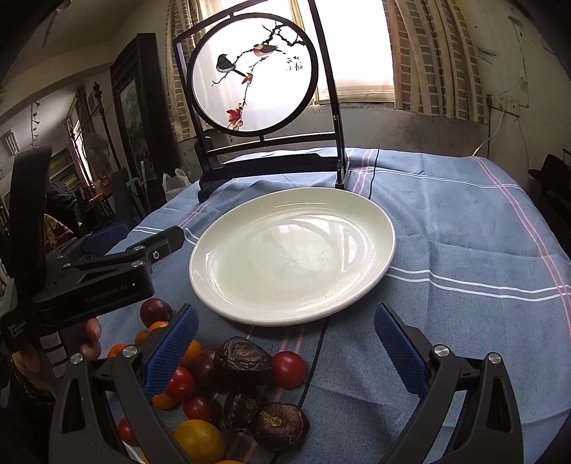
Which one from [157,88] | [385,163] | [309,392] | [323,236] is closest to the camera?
[309,392]

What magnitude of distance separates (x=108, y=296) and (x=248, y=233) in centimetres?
24.8

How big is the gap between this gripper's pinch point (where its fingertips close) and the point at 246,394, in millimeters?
72

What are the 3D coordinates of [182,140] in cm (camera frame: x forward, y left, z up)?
(104.4, 59.0, 57.9)

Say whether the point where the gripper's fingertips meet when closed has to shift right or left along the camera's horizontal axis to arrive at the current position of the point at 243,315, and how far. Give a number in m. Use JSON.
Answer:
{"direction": "left", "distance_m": 0.039}

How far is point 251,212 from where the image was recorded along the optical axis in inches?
14.02

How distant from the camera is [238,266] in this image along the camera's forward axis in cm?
27.6

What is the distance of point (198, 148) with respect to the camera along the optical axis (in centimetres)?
48.5

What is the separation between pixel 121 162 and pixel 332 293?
2.26m

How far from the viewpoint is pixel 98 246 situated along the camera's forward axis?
16.2 cm

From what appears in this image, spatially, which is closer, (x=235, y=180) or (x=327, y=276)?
(x=327, y=276)

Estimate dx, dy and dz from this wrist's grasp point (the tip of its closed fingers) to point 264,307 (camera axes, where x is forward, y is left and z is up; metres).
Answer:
(0.086, 0.024, -0.029)

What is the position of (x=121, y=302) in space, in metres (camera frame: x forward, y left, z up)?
(0.093, 0.092, -0.033)

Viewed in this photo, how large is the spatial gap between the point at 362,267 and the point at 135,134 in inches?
73.92

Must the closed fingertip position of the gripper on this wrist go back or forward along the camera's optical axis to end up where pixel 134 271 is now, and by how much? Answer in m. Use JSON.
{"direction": "back", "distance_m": 0.036}

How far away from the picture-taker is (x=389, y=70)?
71.6cm

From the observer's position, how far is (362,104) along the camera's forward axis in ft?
2.80

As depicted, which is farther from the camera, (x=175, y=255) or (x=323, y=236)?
(x=175, y=255)

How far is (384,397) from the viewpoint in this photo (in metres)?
0.12

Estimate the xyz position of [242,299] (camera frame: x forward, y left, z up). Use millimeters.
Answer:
(229, 48, -61)

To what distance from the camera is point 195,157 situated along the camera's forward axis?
1.43 meters

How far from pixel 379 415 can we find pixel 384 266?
130mm

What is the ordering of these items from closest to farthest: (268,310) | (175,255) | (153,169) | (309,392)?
(309,392)
(268,310)
(175,255)
(153,169)

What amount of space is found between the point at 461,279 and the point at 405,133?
94.4 centimetres

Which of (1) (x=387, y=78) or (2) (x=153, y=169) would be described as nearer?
(1) (x=387, y=78)

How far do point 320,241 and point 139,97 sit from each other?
1.68 metres

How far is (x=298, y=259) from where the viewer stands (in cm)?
26.7
